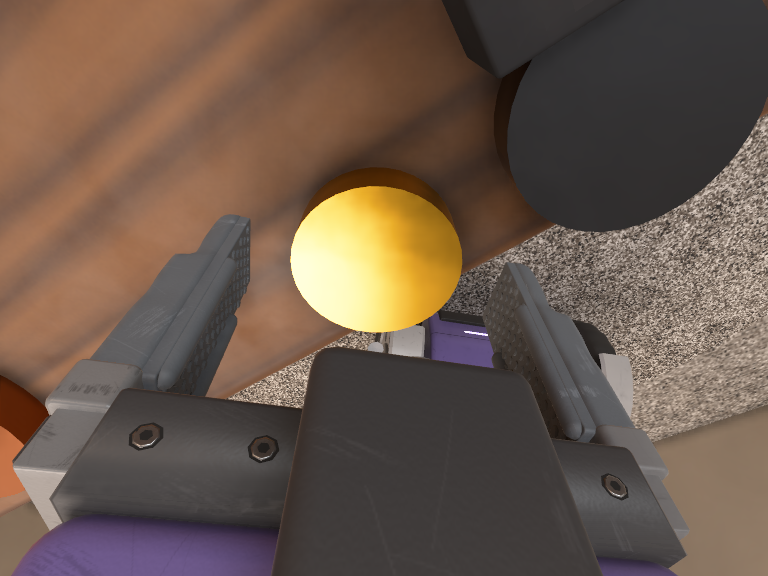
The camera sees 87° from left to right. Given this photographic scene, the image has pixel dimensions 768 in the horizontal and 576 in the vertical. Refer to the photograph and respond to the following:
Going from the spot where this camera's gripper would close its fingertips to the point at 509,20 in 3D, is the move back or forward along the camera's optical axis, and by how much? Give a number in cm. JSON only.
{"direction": "back", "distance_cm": 6.4}

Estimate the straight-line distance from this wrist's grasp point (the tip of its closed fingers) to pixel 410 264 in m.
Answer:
0.014

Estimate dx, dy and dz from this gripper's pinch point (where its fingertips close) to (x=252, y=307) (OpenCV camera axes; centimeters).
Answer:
(-6.1, 1.6, 4.1)

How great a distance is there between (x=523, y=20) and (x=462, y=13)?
0.66 inches

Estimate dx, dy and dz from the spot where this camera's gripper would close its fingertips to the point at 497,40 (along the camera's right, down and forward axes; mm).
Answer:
(30, -52, -61)

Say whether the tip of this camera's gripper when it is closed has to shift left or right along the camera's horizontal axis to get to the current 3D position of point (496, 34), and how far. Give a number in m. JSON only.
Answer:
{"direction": "right", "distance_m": 0.029}

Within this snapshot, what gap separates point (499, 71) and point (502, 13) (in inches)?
0.47

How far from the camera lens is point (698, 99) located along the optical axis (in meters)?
0.127

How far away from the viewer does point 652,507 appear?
0.230ft

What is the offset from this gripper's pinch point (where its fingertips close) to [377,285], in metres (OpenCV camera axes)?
(0.000, 0.006, 0.010)

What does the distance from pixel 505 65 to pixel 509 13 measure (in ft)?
0.035

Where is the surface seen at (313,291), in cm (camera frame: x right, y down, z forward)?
(-2.9, 0.1, 16.9)

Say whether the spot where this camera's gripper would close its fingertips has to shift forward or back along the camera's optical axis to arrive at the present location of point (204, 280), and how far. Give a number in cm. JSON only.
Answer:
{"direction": "back", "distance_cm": 4.7}

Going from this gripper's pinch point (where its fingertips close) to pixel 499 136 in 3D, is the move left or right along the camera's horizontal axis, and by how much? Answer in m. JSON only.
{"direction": "right", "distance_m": 0.044}

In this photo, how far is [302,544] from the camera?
0.117ft

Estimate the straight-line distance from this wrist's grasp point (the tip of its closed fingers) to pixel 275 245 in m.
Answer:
0.051

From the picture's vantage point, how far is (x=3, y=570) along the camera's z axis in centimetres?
154.0

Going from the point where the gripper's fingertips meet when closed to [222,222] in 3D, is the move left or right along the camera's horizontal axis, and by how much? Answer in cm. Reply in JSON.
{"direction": "left", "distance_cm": 5.1}

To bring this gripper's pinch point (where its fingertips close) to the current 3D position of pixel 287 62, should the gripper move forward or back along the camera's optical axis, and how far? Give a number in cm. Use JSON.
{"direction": "back", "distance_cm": 1.9}

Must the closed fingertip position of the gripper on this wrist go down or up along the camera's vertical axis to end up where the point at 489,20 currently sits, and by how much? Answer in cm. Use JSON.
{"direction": "up", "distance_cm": 5.5}
